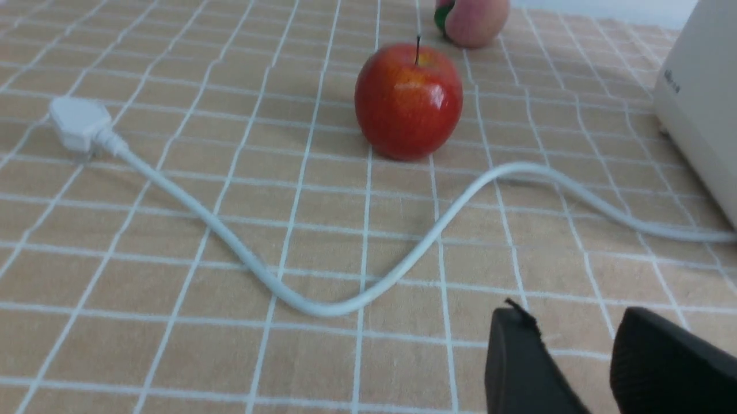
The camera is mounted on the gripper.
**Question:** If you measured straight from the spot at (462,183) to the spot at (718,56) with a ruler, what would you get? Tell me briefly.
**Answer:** Best guess: 0.213 metres.

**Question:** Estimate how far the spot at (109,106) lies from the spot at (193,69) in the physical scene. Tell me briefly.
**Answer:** Roughly 0.088 metres in a straight line.

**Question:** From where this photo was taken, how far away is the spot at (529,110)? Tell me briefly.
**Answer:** 0.511 metres from the camera.

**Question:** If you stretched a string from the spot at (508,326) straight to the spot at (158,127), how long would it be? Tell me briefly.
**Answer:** Around 0.343 metres, point to point.

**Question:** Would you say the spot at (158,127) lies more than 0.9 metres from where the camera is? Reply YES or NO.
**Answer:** NO

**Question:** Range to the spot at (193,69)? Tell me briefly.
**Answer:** I'd estimate 0.454 metres.

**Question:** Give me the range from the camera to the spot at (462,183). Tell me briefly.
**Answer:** Roughly 0.400 metres.

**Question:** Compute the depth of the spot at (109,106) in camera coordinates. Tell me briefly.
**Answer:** About 0.390 metres from the camera.

